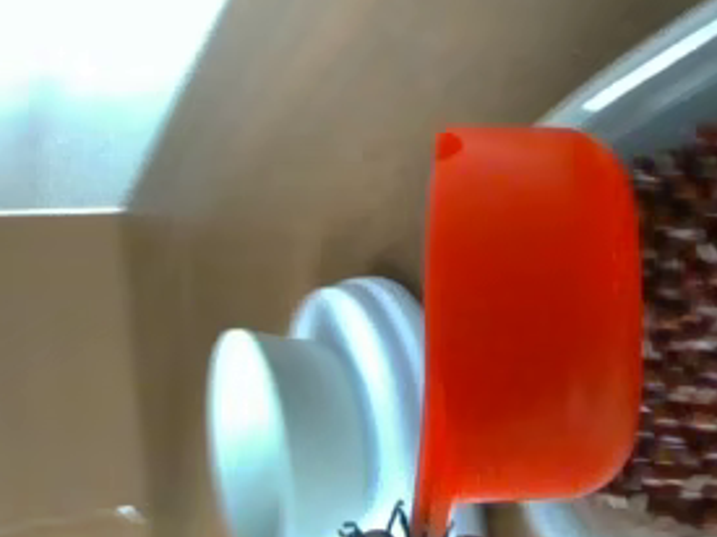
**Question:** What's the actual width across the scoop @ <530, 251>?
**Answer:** 3.2cm or so.

